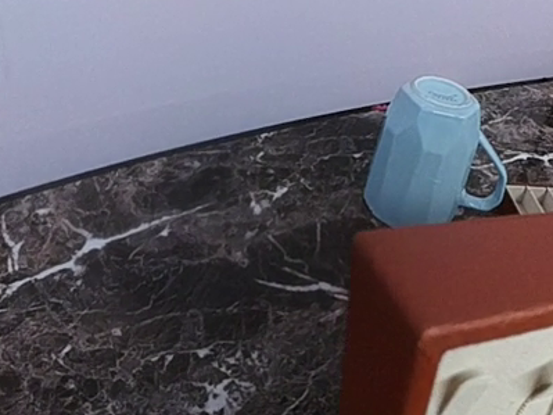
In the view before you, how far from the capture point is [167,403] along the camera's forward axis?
0.862 feet

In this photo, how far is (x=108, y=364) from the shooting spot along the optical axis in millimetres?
279

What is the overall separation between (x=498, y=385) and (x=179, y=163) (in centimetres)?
37.8

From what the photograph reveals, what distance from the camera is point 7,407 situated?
0.247 m

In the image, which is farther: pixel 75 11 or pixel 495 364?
pixel 75 11

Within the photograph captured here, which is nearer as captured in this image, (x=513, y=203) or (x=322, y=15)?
(x=513, y=203)

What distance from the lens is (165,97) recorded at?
43.4 centimetres

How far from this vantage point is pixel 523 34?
23.67 inches

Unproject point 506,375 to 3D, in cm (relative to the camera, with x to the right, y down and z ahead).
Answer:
(4.8, 3.5, 8.7)

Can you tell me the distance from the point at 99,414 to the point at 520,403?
241 millimetres

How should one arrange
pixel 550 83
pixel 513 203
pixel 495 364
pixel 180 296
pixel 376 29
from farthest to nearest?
pixel 550 83, pixel 376 29, pixel 513 203, pixel 180 296, pixel 495 364

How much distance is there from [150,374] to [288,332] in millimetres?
94

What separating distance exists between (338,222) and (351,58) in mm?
213

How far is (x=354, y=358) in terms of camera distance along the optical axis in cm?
7.6

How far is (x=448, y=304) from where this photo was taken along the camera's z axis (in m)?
0.059

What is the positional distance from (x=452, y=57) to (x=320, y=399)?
476 millimetres

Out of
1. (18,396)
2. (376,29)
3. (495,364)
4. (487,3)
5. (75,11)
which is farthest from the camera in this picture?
(487,3)

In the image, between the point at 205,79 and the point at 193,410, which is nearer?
the point at 193,410

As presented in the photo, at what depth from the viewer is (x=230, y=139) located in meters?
0.463

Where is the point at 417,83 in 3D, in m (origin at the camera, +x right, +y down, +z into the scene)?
(0.105, -0.094, 0.340)

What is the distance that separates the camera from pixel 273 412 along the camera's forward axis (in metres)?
0.262

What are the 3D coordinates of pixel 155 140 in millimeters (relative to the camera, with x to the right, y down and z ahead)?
(-119, -65, 458)

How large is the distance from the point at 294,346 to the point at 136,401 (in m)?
0.106
